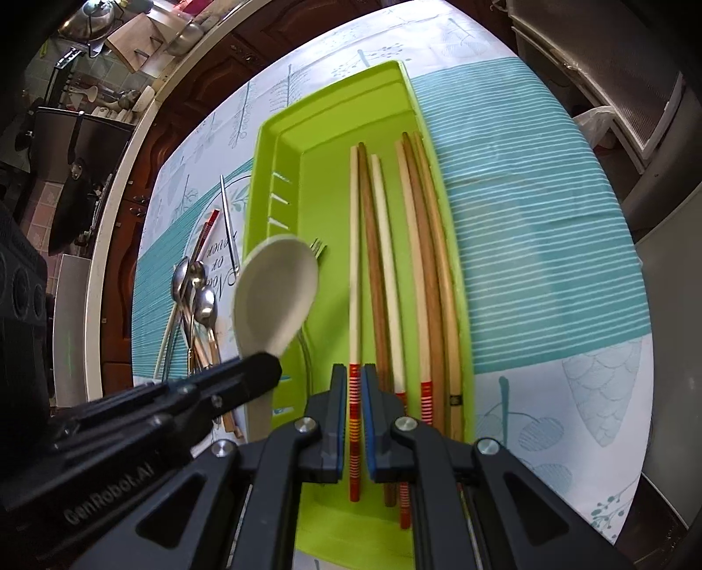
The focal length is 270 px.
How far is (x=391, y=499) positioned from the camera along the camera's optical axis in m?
0.125

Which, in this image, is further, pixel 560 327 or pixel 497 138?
pixel 497 138

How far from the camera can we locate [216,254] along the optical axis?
0.818 feet

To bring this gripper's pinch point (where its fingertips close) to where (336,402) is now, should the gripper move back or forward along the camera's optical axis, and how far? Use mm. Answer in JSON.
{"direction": "back", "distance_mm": 39}

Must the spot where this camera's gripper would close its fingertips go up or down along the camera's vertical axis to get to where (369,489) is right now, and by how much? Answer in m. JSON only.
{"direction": "down", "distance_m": 0.080}

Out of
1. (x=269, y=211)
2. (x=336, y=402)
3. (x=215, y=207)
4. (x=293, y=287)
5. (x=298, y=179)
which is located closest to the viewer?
(x=336, y=402)

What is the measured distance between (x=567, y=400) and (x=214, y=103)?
1.051 metres

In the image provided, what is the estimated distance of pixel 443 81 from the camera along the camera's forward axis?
15.2 centimetres

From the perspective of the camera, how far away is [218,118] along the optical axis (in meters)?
0.333

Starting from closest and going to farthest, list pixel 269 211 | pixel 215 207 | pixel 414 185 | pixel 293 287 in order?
pixel 293 287
pixel 414 185
pixel 269 211
pixel 215 207

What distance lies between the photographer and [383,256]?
149mm

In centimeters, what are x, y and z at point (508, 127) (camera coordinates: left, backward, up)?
(-10.2, -12.6, 11.5)

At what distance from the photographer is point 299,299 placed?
12.8 cm

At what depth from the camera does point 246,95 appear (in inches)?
11.95

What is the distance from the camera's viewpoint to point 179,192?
34.5cm

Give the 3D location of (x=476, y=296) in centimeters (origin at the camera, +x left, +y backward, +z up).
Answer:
(-6.5, -12.9, 0.3)

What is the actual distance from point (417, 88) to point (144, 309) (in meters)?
0.489

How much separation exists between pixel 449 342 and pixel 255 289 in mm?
94

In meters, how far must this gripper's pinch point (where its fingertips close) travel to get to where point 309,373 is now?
0.048

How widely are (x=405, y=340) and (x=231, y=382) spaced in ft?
0.294

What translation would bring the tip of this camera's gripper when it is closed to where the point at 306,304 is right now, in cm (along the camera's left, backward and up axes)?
(2.4, -0.1, 3.5)

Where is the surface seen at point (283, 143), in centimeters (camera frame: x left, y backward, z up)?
(5.6, -18.5, 12.9)

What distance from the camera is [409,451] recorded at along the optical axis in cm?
7.1

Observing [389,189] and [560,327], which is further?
[389,189]

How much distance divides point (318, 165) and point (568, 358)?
21.3 centimetres

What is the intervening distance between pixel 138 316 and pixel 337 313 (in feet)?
1.423

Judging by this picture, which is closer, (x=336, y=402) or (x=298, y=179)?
(x=336, y=402)
